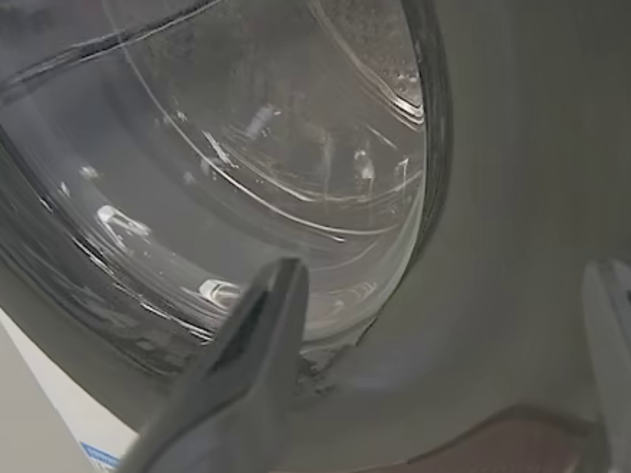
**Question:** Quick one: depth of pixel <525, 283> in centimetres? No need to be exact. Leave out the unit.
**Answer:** 20

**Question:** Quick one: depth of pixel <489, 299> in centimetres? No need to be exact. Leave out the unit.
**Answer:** 21

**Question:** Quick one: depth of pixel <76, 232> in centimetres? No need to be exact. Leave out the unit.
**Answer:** 41

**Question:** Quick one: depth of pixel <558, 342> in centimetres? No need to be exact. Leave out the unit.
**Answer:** 20

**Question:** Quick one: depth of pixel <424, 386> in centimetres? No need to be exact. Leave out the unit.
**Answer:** 26

